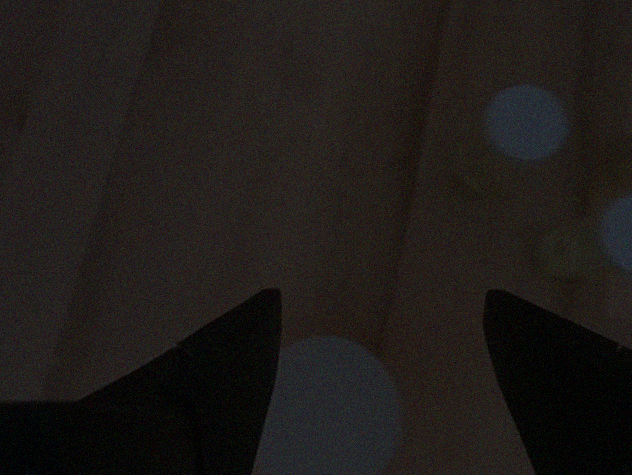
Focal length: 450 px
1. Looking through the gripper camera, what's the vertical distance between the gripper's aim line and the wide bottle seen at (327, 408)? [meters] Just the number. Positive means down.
0.038
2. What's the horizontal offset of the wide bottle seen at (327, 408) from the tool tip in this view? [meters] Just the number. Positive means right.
-0.017
